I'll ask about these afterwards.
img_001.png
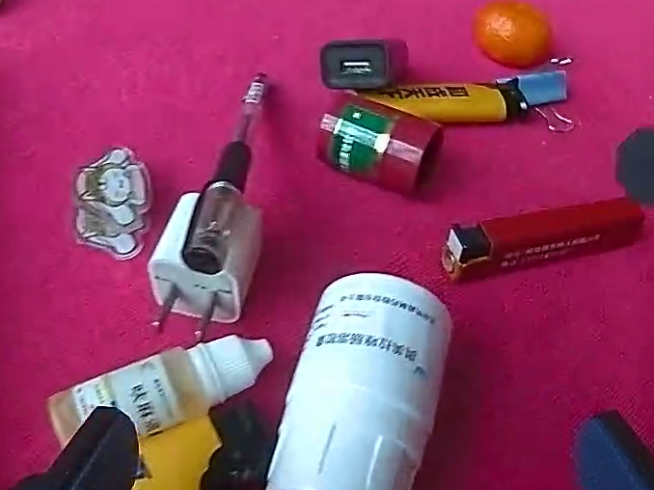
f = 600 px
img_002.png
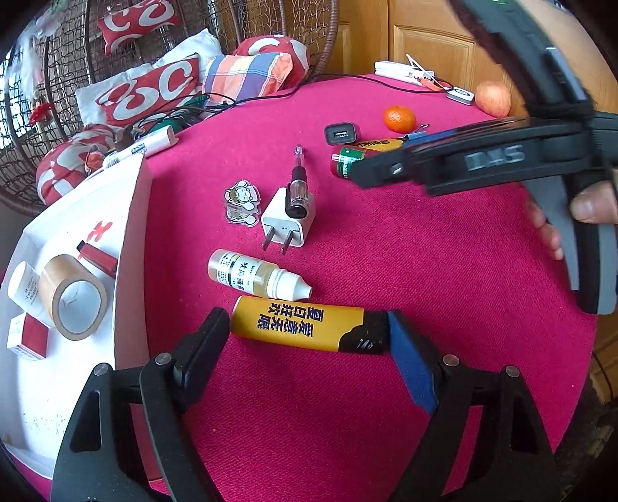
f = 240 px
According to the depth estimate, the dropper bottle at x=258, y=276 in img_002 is 12.1 centimetres from the camera.
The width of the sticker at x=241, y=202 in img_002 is 2.6 centimetres.
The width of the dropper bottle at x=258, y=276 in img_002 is 1.9 centimetres.
